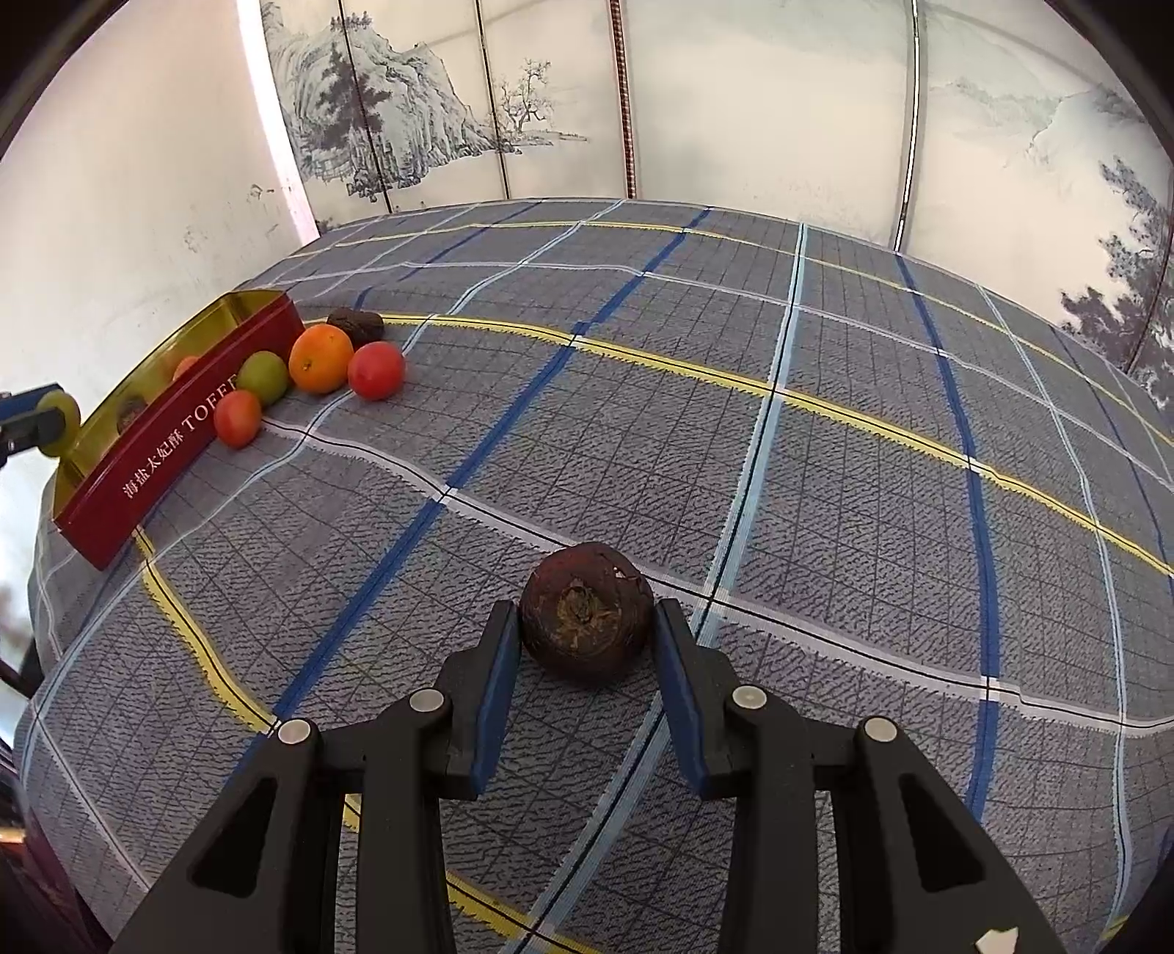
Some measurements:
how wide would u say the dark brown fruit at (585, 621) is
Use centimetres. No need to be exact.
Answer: About 3 centimetres
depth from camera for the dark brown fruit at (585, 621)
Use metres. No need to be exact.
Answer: About 0.11 metres
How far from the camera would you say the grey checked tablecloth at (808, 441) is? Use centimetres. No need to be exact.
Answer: About 17 centimetres
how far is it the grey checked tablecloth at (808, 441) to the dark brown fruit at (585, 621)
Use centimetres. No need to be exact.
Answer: About 12 centimetres
